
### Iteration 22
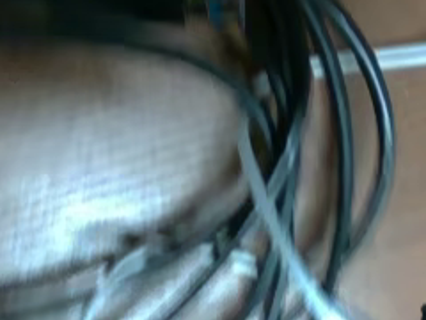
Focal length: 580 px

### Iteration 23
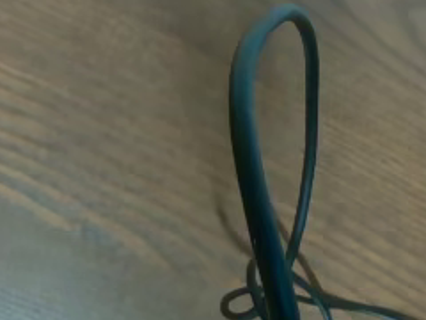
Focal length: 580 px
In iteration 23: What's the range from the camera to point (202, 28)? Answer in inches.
15.9 inches

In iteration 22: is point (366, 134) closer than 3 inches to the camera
no

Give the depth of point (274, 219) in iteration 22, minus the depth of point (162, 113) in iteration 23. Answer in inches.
-8.7 inches

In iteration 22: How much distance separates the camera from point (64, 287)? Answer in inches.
6.4 inches

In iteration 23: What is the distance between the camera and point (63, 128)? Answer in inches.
14.9 inches

